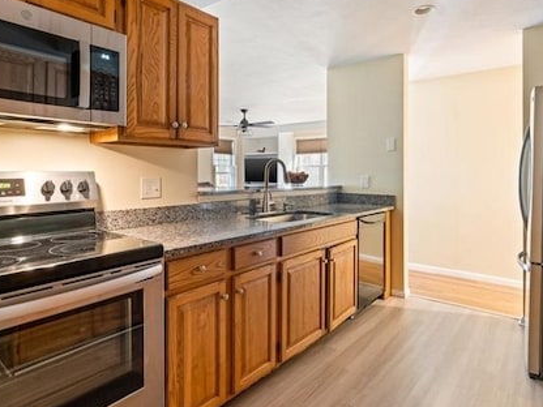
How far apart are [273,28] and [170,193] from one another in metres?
1.51

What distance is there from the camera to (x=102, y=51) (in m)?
1.56

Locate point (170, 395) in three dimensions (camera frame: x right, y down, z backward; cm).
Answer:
(-40, 76, -155)

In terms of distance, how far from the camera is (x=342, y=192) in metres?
3.72

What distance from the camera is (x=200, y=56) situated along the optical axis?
1983 mm

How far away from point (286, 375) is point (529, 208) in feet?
5.53

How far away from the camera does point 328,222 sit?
242cm

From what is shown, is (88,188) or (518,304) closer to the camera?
(88,188)

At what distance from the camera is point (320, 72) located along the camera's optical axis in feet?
13.0

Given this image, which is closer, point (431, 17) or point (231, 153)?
point (431, 17)

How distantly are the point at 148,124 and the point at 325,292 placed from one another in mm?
1523

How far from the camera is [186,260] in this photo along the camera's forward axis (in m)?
1.55

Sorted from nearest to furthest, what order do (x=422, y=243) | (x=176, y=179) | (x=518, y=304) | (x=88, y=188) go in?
(x=88, y=188) < (x=176, y=179) < (x=518, y=304) < (x=422, y=243)

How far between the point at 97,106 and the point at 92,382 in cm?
106

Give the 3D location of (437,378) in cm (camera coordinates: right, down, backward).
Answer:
(93, 97, -216)

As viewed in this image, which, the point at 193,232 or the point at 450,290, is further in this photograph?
the point at 450,290

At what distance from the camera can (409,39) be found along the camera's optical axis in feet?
9.64

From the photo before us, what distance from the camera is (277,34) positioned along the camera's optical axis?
285 cm

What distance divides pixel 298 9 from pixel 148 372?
2257 millimetres

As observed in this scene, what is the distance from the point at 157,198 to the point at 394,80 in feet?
8.01

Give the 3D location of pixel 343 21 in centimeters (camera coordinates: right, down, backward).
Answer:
(52, -132, -259)

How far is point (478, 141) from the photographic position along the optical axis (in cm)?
389

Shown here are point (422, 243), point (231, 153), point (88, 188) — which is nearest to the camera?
point (88, 188)
